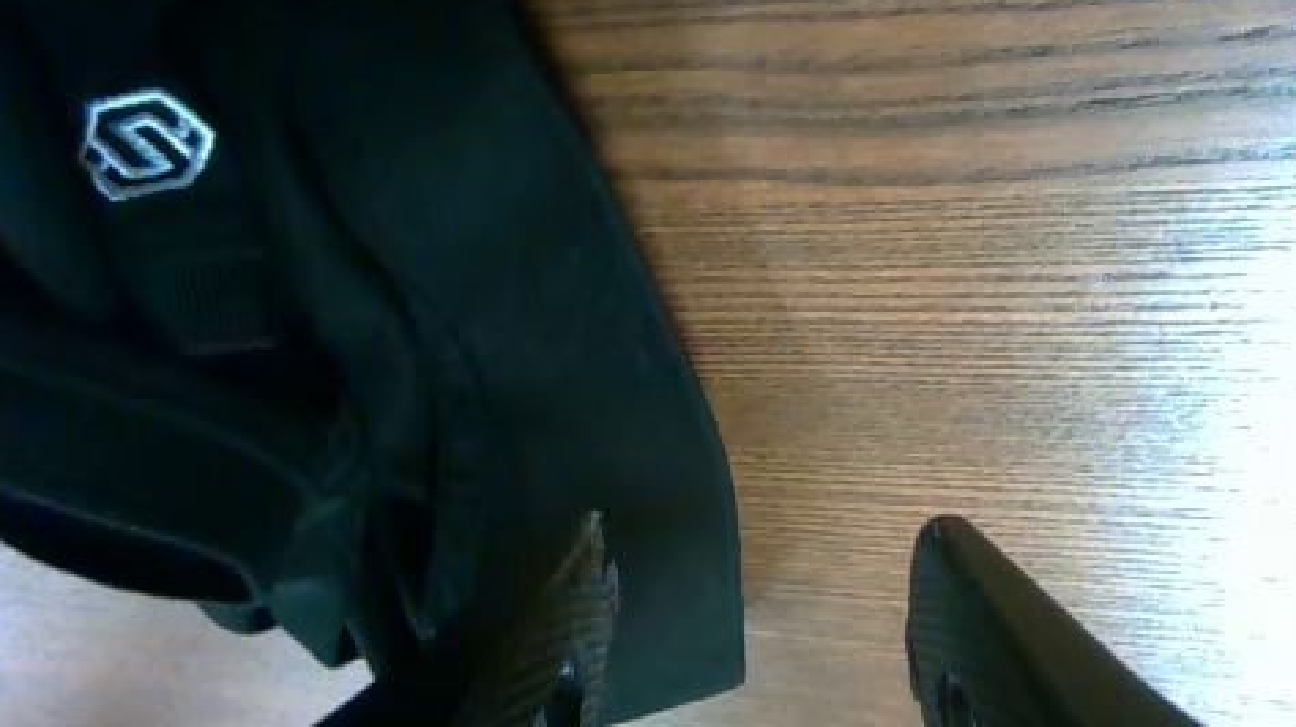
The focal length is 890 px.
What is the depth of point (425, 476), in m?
0.18
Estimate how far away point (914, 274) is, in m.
0.16
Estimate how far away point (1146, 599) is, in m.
0.18
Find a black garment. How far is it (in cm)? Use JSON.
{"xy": [288, 381], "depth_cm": 15.5}
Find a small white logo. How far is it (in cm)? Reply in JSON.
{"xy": [149, 138], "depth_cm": 13.1}
